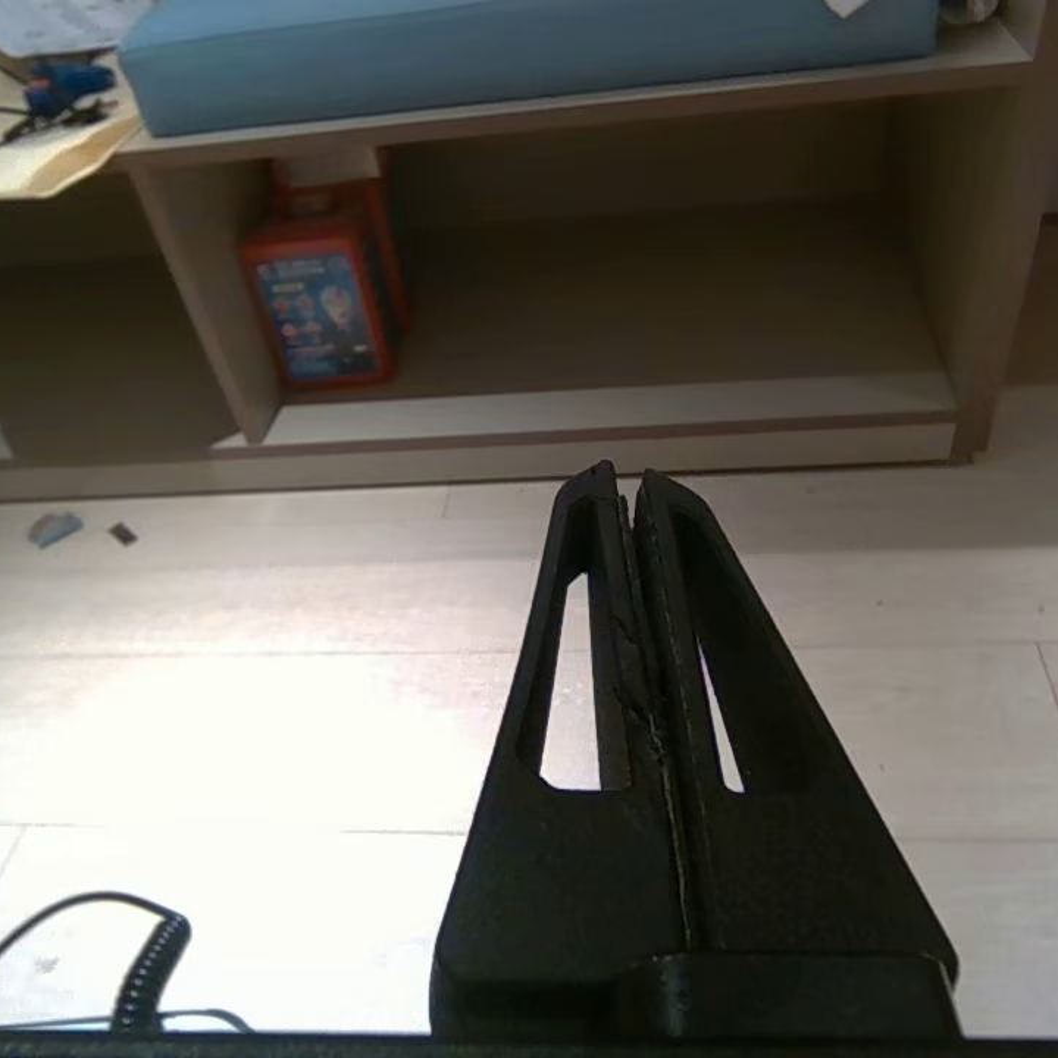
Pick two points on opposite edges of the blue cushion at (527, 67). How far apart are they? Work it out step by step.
Real size ≈ 60.2 cm
Opposite edges: (124, 67), (813, 67)
Size in pixels = 813 − 124 = 689 px
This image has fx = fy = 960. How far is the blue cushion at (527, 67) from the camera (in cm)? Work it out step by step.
Depth = focal length × real size / size in pixels = 960 × 60.2 / 689 = 83.9 cm
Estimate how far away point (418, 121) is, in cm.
84.0
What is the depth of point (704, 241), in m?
1.309
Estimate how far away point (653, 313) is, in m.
1.204
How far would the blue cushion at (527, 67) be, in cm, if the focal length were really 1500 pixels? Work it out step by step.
Depth = focal length × real size / size in pixels = 1500 × 60.2 / 689 = 131.1 cm
